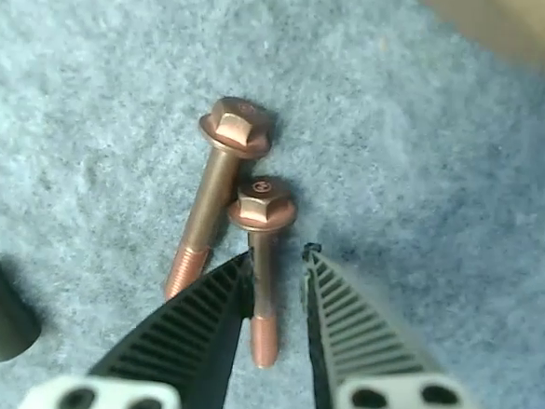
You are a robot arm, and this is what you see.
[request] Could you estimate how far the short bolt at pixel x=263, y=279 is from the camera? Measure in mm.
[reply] 136 mm
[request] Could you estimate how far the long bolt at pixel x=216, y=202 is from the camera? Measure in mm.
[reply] 124 mm
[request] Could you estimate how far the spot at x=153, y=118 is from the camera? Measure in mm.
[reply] 122 mm
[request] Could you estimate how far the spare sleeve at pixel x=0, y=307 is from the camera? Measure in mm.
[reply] 143 mm
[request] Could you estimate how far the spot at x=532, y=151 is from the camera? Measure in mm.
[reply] 122 mm
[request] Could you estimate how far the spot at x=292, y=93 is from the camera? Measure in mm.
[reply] 117 mm
